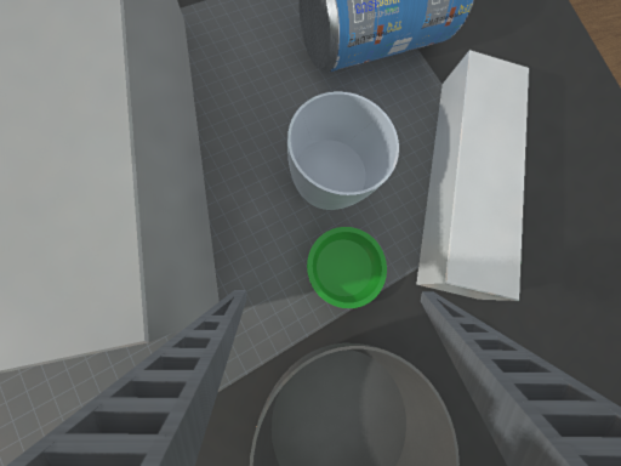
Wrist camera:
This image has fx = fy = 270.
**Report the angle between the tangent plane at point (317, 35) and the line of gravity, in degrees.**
Approximately 0 deg.

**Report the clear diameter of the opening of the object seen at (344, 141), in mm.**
Approximately 65 mm.

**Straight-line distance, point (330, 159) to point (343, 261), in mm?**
Approximately 79 mm.

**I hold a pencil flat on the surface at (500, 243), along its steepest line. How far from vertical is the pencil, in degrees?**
Approximately 90 deg.

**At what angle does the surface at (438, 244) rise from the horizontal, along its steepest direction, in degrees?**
Approximately 90 deg.

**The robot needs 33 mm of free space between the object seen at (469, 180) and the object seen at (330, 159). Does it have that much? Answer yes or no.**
Yes.

